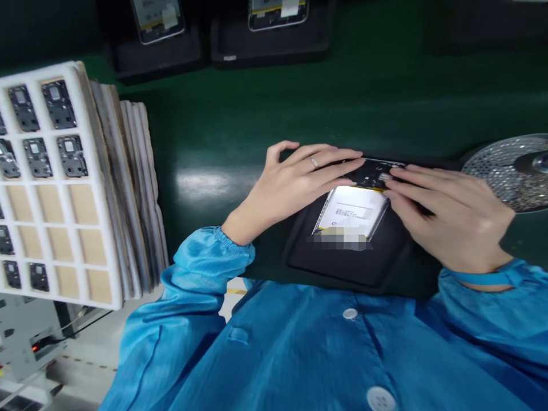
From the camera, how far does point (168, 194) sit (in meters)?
0.317

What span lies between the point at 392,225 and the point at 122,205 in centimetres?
38.0

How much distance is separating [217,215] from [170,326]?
210 mm

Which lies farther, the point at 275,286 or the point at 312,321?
the point at 275,286

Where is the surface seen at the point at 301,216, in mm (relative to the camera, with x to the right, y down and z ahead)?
(39, 22, 279)

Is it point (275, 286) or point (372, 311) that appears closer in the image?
point (372, 311)

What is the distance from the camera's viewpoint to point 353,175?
254 mm

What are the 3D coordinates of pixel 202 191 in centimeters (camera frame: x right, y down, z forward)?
(-12.3, -3.2, 30.1)

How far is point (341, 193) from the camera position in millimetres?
273

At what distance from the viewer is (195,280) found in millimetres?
251

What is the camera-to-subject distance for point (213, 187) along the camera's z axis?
0.975 ft

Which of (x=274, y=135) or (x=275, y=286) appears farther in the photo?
(x=275, y=286)

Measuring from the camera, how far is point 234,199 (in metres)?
0.301

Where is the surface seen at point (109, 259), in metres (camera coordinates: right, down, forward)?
(-0.234, 0.102, 0.226)

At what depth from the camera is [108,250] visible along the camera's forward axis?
0.737 ft

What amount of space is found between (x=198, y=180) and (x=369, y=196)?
10.09 inches

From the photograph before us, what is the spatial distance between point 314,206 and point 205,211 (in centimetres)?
18.2

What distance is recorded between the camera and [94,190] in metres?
0.205

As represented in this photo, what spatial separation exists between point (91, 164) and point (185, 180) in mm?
127

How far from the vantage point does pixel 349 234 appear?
0.918 ft

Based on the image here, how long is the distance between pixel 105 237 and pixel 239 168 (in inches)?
9.25
